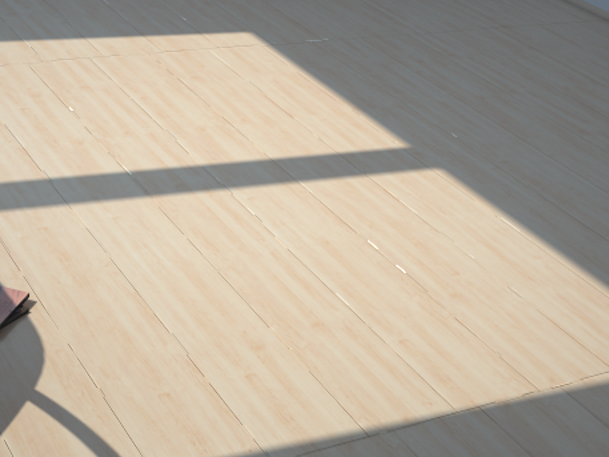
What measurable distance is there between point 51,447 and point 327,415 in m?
0.63

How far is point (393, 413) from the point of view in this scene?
274 cm

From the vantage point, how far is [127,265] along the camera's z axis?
319cm

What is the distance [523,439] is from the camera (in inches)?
107

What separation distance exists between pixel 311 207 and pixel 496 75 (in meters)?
1.62

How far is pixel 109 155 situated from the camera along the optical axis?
3789 mm

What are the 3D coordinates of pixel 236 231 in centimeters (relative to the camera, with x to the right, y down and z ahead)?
(-20, 1, 344)

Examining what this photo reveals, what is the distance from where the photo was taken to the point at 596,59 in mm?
5287

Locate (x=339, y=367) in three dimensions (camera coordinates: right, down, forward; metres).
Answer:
(0.08, 0.34, 2.89)

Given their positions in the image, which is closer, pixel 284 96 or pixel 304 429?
pixel 304 429

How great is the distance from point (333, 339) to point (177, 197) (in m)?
0.83

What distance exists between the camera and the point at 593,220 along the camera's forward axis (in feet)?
12.5

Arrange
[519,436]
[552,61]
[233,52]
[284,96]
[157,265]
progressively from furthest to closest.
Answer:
[552,61] > [233,52] > [284,96] > [157,265] > [519,436]

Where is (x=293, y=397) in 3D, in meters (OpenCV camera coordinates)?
(-0.03, 0.39, 2.75)

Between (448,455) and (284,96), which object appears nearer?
(448,455)

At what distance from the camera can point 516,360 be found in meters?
3.01

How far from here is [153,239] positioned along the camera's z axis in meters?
3.34

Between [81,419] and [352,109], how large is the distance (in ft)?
6.93

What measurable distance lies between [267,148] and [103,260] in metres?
0.96

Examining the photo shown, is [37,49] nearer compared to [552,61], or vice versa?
[37,49]

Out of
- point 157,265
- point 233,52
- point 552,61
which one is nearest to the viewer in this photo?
point 157,265

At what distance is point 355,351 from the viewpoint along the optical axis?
9.70 feet

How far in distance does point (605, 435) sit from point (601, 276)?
793 millimetres
